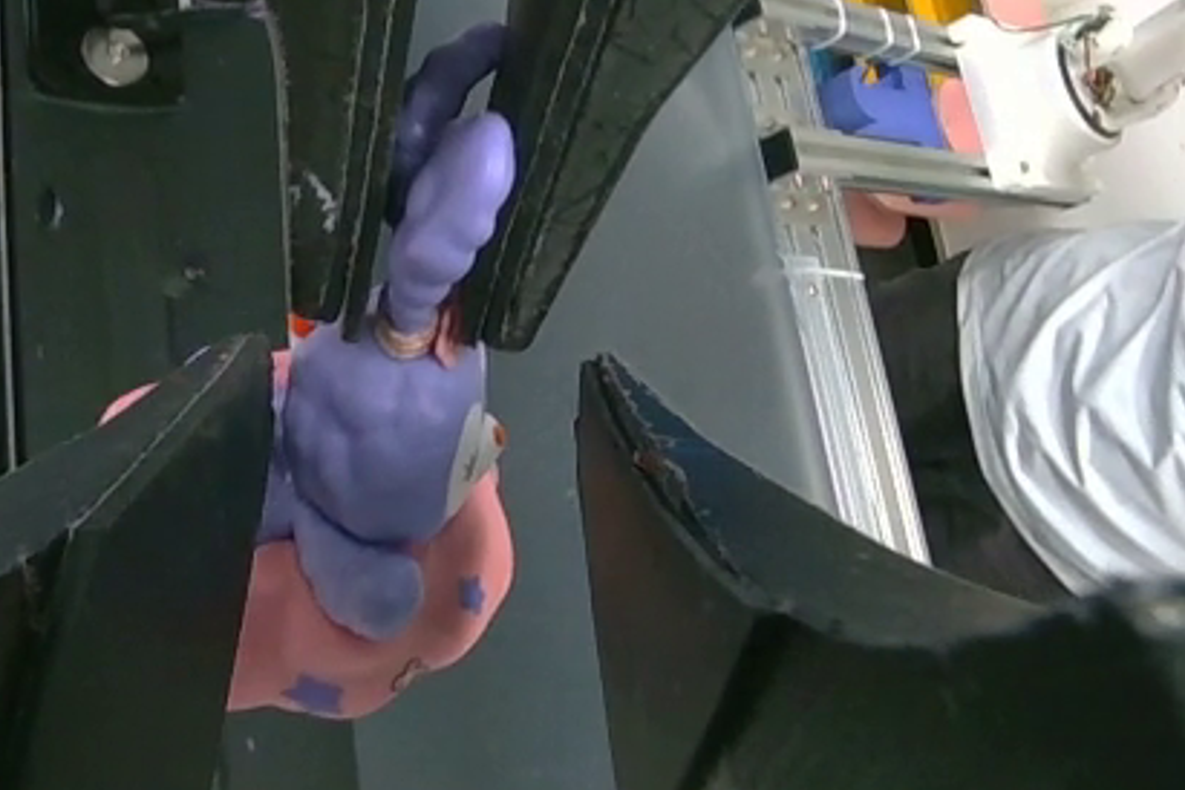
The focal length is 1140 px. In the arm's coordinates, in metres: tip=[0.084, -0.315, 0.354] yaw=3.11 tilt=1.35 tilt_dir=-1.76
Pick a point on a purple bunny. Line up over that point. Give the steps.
Purple bunny: pixel (384, 428)
Where the gripper would land: (420, 371)
Gap right in the image ≈ -0.010 m
Gap up in the image ≈ -0.011 m
Image right, in the arm's axes = (cos(yaw), sin(yaw)) = (cos(3.11), sin(3.11)) = (-1.000, 0.032)
Image up, in the arm's axes = (-sin(yaw), cos(yaw)) = (-0.032, -1.000)
Move = gap right × image right + gap up × image up = -0.010 × (-1.000, 0.032) + (-0.011) × (-0.032, -1.000) = (0.010, 0.011) m
Goal = tip + move = (0.084, -0.315) + (0.010, 0.011) = (0.094, -0.304) m
Distance to move = √(0.010² + 0.011²) = 0.015 m
Lined up to begin with (within 0.02 m)? 0.015 < 0.02, so yes
